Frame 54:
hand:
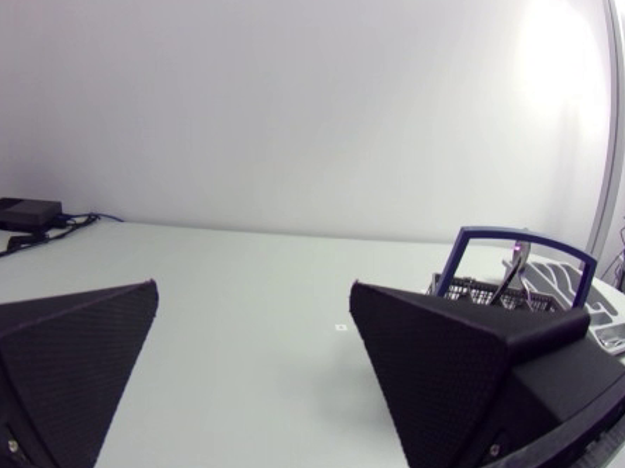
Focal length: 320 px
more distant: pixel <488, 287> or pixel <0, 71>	pixel <0, 71>
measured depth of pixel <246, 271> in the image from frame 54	23.7 inches
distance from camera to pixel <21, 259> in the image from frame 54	17.7 inches
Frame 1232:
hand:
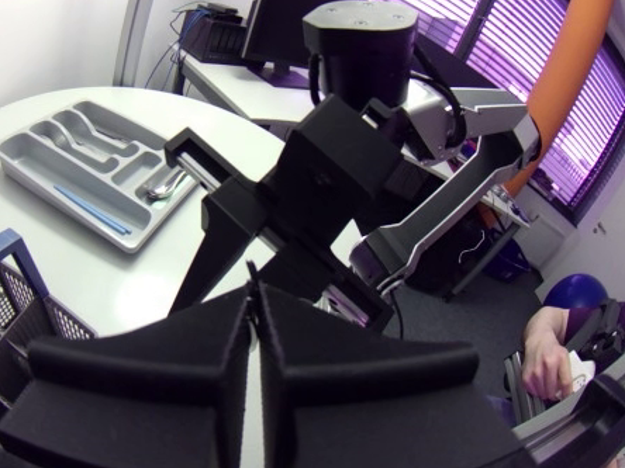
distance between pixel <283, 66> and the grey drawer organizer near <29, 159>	48.3 inches
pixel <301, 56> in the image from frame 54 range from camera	26.2 inches
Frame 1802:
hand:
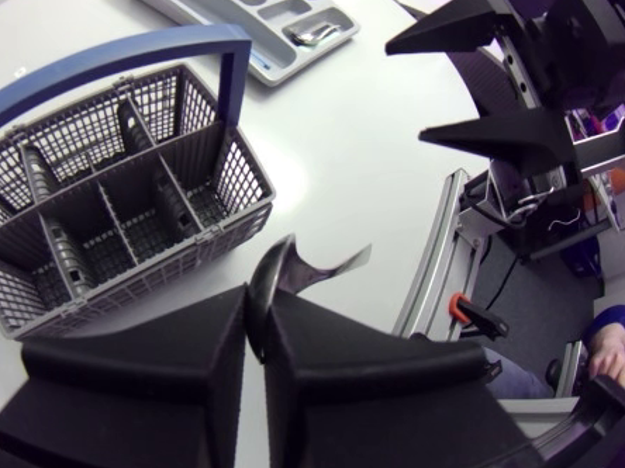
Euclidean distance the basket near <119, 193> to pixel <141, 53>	5.7 inches
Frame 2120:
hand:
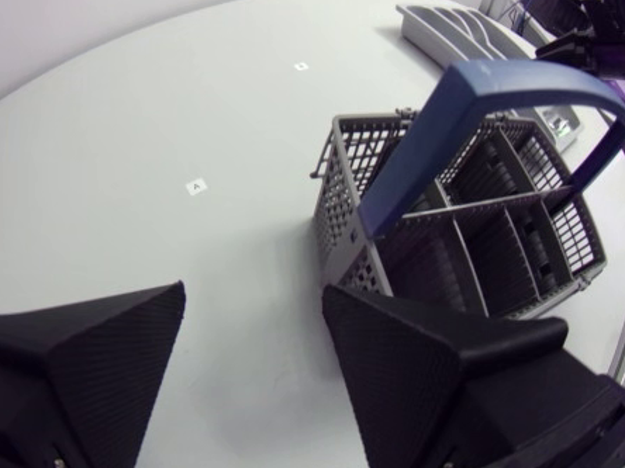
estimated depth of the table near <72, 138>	11.4 inches
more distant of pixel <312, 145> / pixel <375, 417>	pixel <312, 145>
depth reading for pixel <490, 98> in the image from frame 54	30.6 inches
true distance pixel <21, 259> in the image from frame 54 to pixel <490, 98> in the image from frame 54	49.5 inches
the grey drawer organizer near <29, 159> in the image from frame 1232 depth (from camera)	16.4 inches
